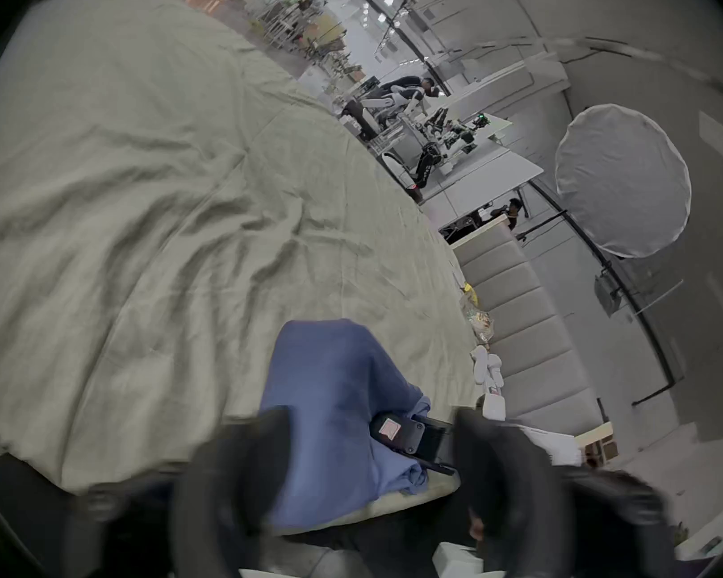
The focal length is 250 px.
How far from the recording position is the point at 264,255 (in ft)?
0.81

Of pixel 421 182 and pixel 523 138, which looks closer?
pixel 421 182

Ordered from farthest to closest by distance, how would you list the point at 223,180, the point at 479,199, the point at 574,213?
the point at 479,199 > the point at 574,213 > the point at 223,180

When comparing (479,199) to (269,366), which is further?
(479,199)

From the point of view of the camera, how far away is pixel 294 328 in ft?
0.71

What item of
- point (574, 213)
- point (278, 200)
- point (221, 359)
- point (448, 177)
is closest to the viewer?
point (221, 359)

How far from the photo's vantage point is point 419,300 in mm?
561

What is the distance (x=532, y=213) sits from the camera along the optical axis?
7.79m

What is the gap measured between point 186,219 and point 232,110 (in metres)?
0.27

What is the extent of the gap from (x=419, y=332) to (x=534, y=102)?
23.774 ft

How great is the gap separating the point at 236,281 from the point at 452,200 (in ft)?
11.33

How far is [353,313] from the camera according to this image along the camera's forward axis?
330 mm

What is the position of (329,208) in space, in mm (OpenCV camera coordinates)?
(-54, -137, 416)

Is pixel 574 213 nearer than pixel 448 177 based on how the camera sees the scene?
Yes

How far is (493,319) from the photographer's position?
1010 millimetres

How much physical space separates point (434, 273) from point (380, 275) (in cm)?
39.6

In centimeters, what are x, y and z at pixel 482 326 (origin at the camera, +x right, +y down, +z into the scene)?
(45.6, 13.8, 87.8)

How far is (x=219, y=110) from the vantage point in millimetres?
283

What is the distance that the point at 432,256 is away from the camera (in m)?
0.88

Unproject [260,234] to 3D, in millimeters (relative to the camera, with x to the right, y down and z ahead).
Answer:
(-108, -59, 255)

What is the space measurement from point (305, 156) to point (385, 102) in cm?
384.3

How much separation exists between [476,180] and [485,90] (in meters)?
3.54

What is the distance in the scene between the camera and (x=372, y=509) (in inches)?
7.47
